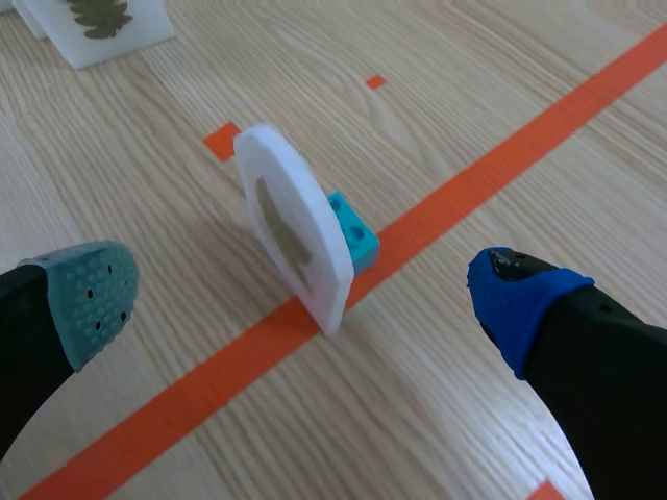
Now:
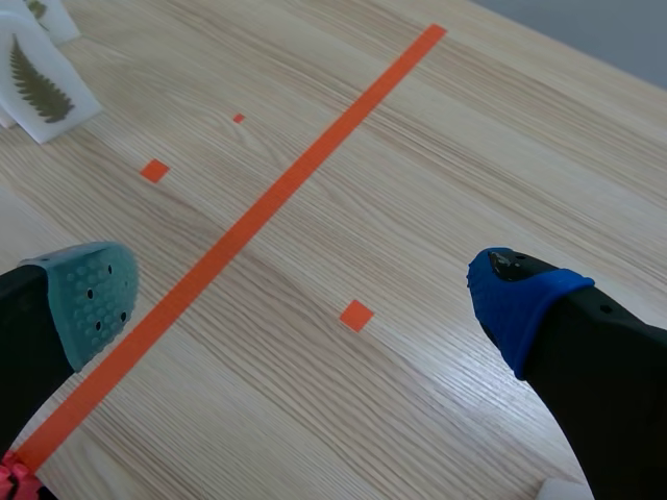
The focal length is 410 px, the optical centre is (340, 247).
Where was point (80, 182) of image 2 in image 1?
[111, 137]
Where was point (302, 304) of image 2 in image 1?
[439, 462]
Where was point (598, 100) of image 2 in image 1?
out of view
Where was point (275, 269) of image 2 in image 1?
[397, 371]
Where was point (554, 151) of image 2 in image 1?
out of view
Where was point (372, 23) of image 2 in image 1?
out of view
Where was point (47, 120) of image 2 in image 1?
[88, 32]
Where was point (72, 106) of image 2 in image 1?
[129, 19]
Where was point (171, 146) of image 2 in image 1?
[260, 106]
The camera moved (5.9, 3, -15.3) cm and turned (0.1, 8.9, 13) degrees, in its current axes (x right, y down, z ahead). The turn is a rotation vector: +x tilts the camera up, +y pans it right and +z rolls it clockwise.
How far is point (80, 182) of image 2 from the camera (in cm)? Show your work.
Same point in image 1: (111, 137)
Lens distortion: small
Corrected for the turn = (111, 137) rotated by (-0.1, -8.9, -13) degrees = (-3, 194)
Shift in x = -3 - 80 = -83 px
Pixels from centre = -3 - 340 = -343 px
Depth = (focal length * move right - pixels from centre * move ahead) / shift = (410 * 5.9 - (-343) * (-15.3)) / (-83) = (2419 - 5247.9) / (-83) = -2828.9 / (-83) = 34.1 cm
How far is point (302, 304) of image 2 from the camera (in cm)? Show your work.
Same point in image 1: (439, 462)
Lens distortion: small
Corrected for the turn = (439, 462) rotated by (-0.1, -8.9, -13) degrees = (418, 436)
Shift in y = 436 - 304 = 132 px
Pixels from centre = 436 - 247 = 189 px
Depth = (focal length * move down - pixels from centre * move ahead) / shift = (410 * 3 - 189 * (-15.3)) / 132 = (1230 - (-2891.7)) / 132 = 4121.7 / 132 = 31.2 cm
